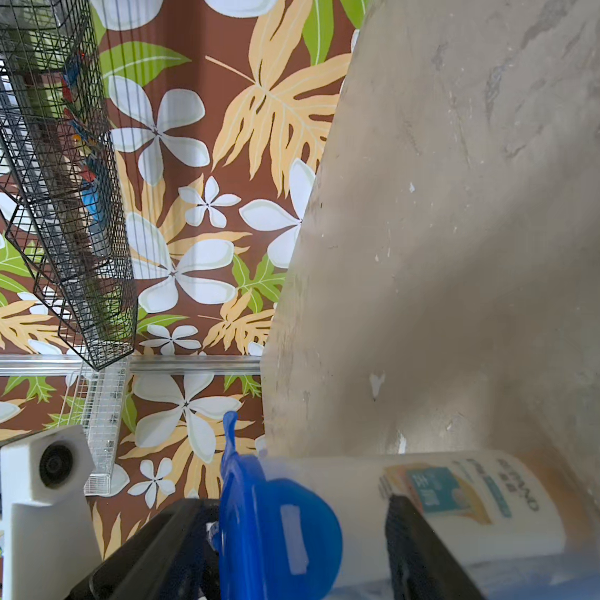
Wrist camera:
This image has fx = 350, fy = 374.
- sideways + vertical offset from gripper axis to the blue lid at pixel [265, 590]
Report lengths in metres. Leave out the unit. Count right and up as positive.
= (-0.009, -0.026)
